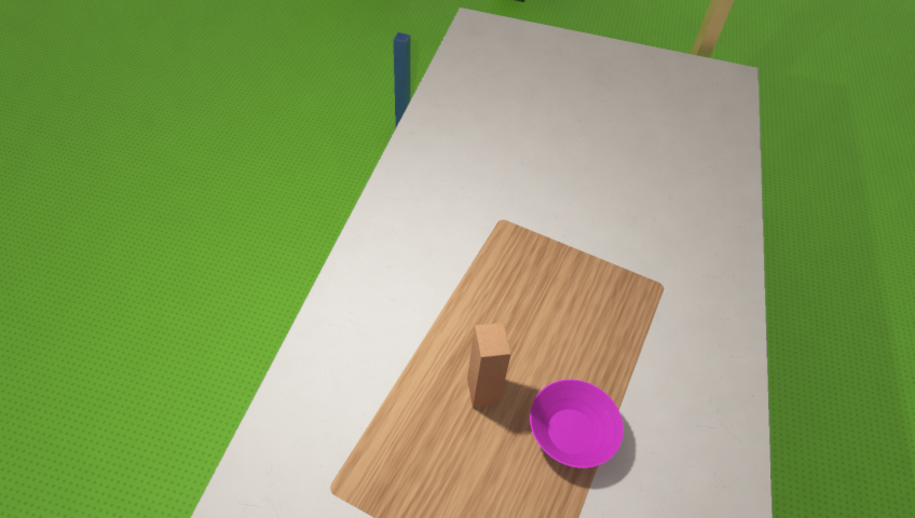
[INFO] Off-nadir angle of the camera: 38°
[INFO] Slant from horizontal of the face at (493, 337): 0°
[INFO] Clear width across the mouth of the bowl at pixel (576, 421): 14.9 cm
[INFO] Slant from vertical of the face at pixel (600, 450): 42°
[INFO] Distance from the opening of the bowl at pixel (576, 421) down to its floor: 4.0 cm
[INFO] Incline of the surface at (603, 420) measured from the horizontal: 48°
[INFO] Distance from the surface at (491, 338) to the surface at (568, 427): 23.4 cm
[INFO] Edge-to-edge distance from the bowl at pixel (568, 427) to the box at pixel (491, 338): 5.3 cm
